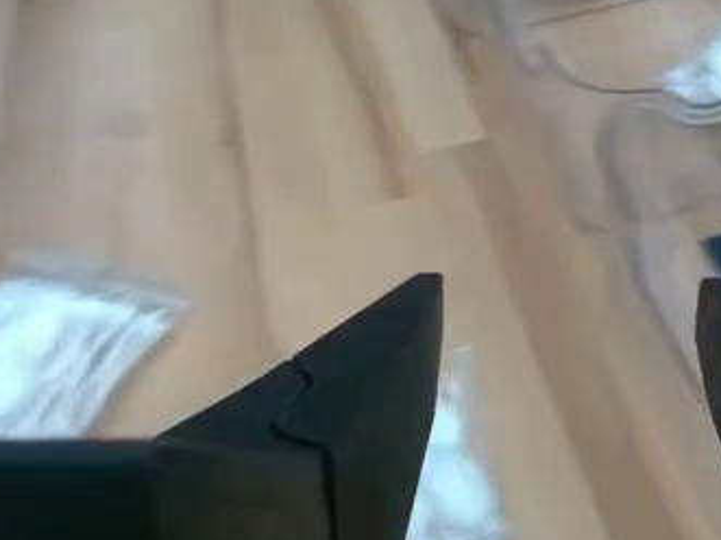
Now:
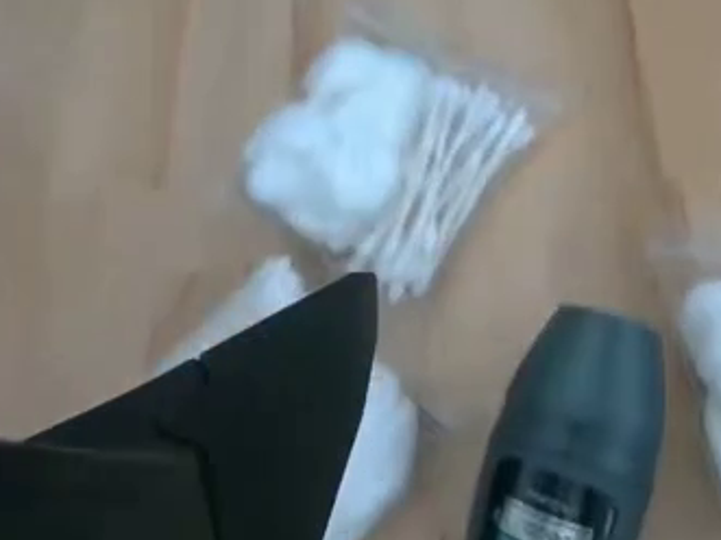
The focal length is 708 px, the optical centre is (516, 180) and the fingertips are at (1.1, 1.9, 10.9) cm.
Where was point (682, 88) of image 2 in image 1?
[289, 270]
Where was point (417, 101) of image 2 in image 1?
[60, 319]
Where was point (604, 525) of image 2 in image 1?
out of view
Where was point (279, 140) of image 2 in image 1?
out of view
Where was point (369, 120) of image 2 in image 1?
[16, 342]
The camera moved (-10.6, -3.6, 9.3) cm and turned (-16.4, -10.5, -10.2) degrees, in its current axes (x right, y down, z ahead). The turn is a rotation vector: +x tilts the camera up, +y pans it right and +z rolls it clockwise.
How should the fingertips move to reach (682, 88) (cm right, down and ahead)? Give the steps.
Same point in image 1: (289, 270)
Lens distortion: small
With the camera's turn undone = (289, 270) rotated by (16.4, 10.5, 10.2) degrees = (430, 38)
Disparity in x = 430 - 682 = -252 px
Pixels from centre = 430 - 516 = -86 px
Depth = (focal length × move right - pixels from centre × move ahead) / disparity = (708 × (-10.6) - (-86) × 9.3) / (-252) = (-7504.8 - (-799.8)) / (-252) = -6705 / (-252) = 26.6 cm
Right of the camera = (x - centre x) × depth / focal length = (682 - 516) × 26.6 / 708 = 6.2 cm
Down from the camera = (y - centre y) × depth / focal length = (88 - 180) × 26.6 / 708 = -3.5 cm
Offset = (right, down, depth) - fingertips = (6.2, -3.5, 26.6) - (1.1, 1.9, 10.9) = (5.1, -5.4, 15.7) cm
Would the fingertips close on that exact spot? no
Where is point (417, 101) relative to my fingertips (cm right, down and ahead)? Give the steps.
Same point in image 1: (60, 319)
Lens distortion: small
With the camera's turn undone = (60, 319) rotated by (16.4, 10.5, 10.2) degrees = (227, 47)
Disparity in x = 227 - 417 = -190 px
Pixels from centre = 227 - 516 = -289 px
Depth = (focal length × move right - pixels from centre × move ahead) / disparity = (708 × (-10.6) - (-289) × 9.3) / (-190) = (-7504.8 - (-2687.7)) / (-190) = -4817.1 / (-190) = 25.4 cm
Right of the camera = (x - centre x) × depth / focal length = (417 - 516) × 25.4 / 708 = -3.6 cm
Down from the camera = (y - centre y) × depth / focal length = (101 - 180) × 25.4 / 708 = -2.8 cm
Offset = (right, down, depth) - fingertips = (-3.6, -2.8, 25.4) - (1.1, 1.9, 10.9) = (-4.7, -4.7, 14.5) cm
Would the fingertips close on that exact spot? no
